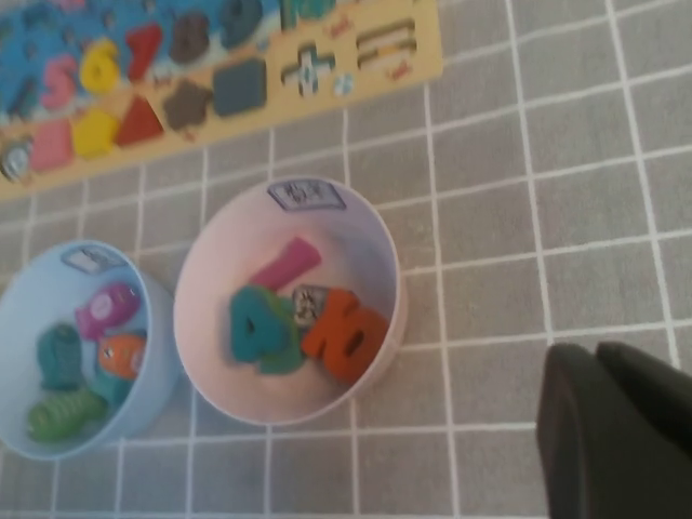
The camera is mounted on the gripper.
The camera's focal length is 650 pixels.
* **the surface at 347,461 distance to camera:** 32 cm.
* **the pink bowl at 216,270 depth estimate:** 35 cm.
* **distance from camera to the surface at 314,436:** 33 cm.
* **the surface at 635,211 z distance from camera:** 30 cm.
